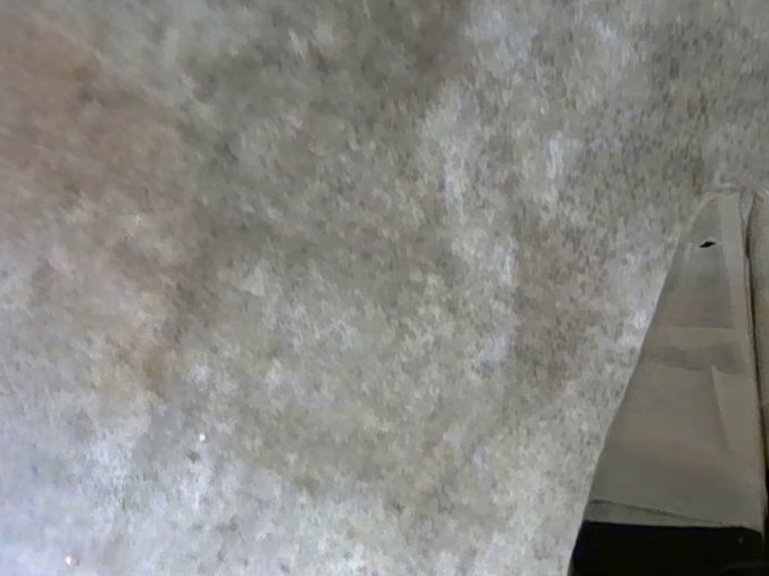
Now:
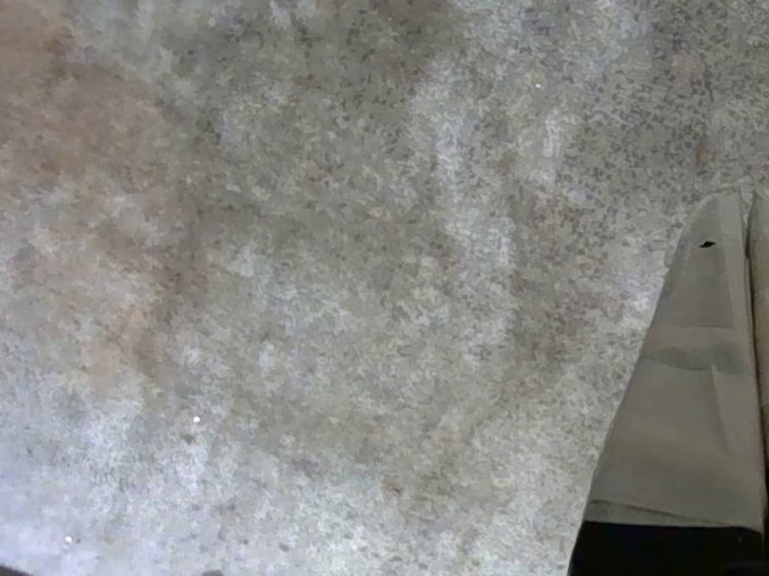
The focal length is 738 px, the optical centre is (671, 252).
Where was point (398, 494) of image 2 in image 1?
[398, 512]
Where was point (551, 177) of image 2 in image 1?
[554, 198]
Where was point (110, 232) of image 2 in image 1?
[126, 251]
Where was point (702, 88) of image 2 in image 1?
[698, 113]
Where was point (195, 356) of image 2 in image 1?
[204, 373]
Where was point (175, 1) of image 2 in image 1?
[199, 31]
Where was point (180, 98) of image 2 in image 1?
[200, 122]
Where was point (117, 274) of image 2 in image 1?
[130, 292]
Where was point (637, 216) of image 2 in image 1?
[636, 235]
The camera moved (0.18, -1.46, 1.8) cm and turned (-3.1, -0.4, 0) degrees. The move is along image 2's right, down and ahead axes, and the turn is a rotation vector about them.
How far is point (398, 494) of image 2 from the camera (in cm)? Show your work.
Match in image 1: (398, 512)
Lens distortion: small
Without the rotation = (398, 512) rotated by (3.1, 0.4, 0) degrees = (408, 467)
Shift in y = 467 − 494 = -27 px
Pixels from centre = 467 − 252 = 215 px
Depth = (focal length × move down − pixels from centre × move ahead) ÷ shift = (738 × (-1.46) − 215 × 1.8) ÷ (-27) = (-1077.48 − 387) ÷ (-27) = -1464.48 ÷ (-27) = 54.2 cm
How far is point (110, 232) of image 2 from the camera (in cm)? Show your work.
Match in image 1: (126, 251)
Lens distortion: small
Without the rotation = (126, 251) rotated by (3.1, 0.4, 0) degrees = (133, 211)
Shift in x = 133 − 110 = 23 px
Pixels from centre = 133 − 671 = -538 px
Depth = (focal length × move right − pixels from centre × move ahead) ÷ shift = (738 × 0.18 − (-538) × 1.8) ÷ 23 = (132.84 − (-968.4)) ÷ 23 = 1101.24 ÷ 23 = 47.9 cm
